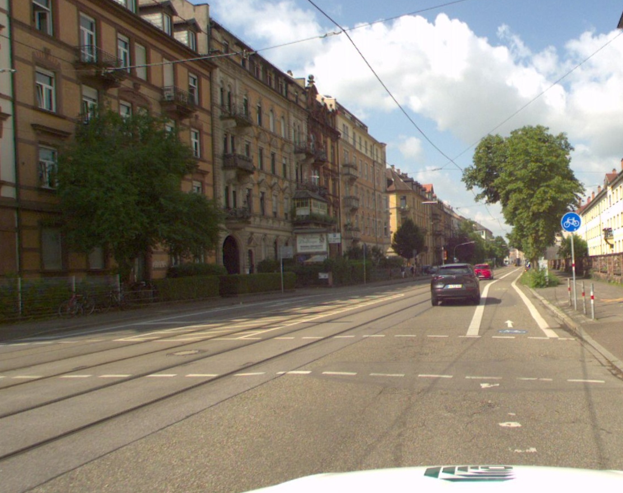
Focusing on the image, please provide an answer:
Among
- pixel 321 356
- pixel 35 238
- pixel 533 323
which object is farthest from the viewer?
pixel 35 238

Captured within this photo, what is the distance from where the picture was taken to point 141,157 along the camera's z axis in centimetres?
2615

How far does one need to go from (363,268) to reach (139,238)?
2679cm

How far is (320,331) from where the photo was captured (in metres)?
13.3

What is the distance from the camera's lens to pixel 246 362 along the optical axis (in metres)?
9.55

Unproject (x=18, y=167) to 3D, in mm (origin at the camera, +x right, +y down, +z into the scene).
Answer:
(-11931, -3301, 27865)

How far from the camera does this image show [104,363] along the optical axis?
10877 mm

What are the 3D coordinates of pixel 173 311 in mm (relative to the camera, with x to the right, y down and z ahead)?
(-5209, 2634, 24449)

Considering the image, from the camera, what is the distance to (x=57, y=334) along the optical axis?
1854 cm

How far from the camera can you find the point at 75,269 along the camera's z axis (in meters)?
30.2

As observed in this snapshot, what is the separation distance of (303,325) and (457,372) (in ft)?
27.2

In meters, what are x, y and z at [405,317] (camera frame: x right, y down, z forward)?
(2.81, 2.06, 15.73)

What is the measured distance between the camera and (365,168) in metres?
74.4

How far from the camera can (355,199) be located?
66.4 meters

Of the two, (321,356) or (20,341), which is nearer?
(321,356)

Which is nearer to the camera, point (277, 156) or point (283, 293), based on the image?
point (283, 293)

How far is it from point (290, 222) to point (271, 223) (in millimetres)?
3543

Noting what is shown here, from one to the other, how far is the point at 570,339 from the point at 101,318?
58.6 feet

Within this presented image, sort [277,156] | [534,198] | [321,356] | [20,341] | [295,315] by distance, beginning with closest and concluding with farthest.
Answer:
[321,356] → [20,341] → [295,315] → [534,198] → [277,156]

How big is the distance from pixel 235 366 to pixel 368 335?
3469 mm

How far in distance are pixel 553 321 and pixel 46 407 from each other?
10.8m

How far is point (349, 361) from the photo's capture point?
871cm

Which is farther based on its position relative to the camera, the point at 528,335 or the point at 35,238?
the point at 35,238
